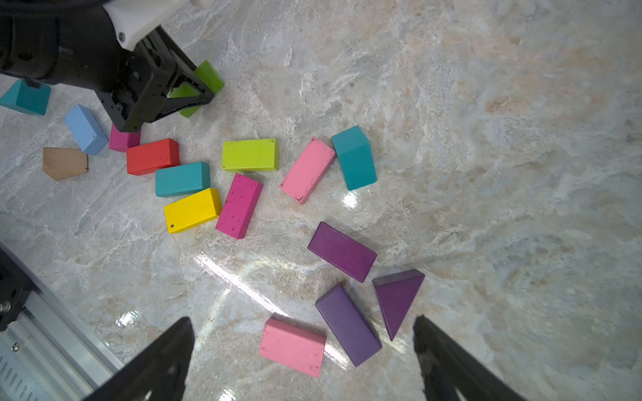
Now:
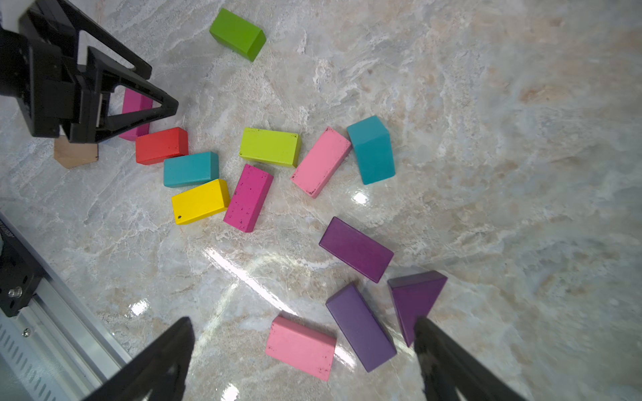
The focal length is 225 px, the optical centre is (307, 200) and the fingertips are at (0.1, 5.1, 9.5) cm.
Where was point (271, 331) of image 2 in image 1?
[264, 333]
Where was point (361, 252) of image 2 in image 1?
[347, 254]
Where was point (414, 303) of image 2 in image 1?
[396, 300]
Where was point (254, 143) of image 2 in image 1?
[236, 151]
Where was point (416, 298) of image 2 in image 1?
[398, 295]
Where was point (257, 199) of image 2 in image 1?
[248, 207]
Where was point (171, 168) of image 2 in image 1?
[163, 179]
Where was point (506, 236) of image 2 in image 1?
[478, 235]
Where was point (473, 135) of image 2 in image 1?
[446, 143]
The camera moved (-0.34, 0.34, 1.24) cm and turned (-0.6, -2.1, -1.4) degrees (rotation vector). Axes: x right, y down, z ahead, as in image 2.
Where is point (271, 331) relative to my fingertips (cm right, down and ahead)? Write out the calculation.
Same point in image 1: (264, 333)
Lens distortion: small
Without the rotation = (264, 333) rotated by (0.6, 2.1, 1.4) degrees = (270, 328)
Parallax in y = 328 - 331 = -3 px, too small to triangulate
Estimated depth ~ 20.7 cm
Right of the camera ~ -3.3 cm
Down from the camera ~ 11.3 cm
Offset = (right, down, depth) - fingertips = (-3.3, 11.3, 20.7) - (0.1, 5.1, 9.5) = (-3.4, 6.2, 11.2) cm
Between the fingers? no
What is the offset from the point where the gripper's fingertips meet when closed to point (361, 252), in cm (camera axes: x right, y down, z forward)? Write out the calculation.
Same point in image 1: (347, 254)
Lens distortion: small
Without the rotation = (347, 254) rotated by (0.6, 2.1, 1.4) degrees = (354, 253)
Parallax in x = 354 - 361 = -7 px, too small to triangulate
Estimated depth ~ 19.7 cm
Right of the camera ~ 4.8 cm
Down from the camera ~ 4.2 cm
Offset = (right, down, depth) - fingertips = (4.8, 4.2, 19.7) - (0.1, 5.1, 9.5) = (4.7, -0.9, 10.2) cm
Between the fingers? no
